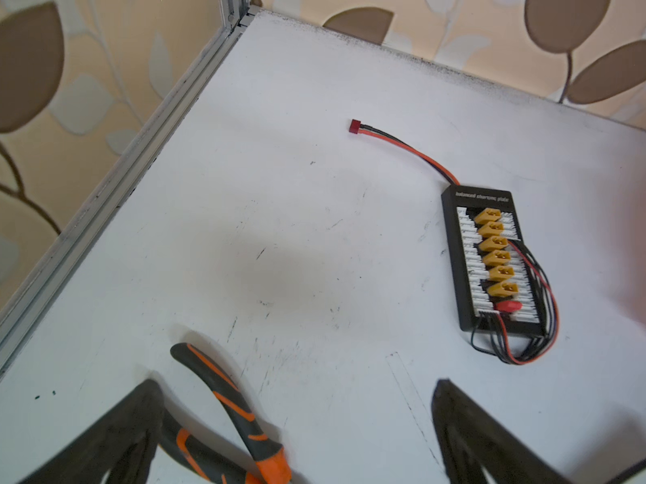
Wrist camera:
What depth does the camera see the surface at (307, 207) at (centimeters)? 28.1cm
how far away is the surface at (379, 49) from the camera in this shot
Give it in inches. 15.7in
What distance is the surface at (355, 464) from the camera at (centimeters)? 20.5cm
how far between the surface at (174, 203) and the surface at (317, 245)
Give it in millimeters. 148mm
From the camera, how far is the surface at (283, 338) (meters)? 0.229m
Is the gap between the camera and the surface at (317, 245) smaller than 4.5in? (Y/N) N
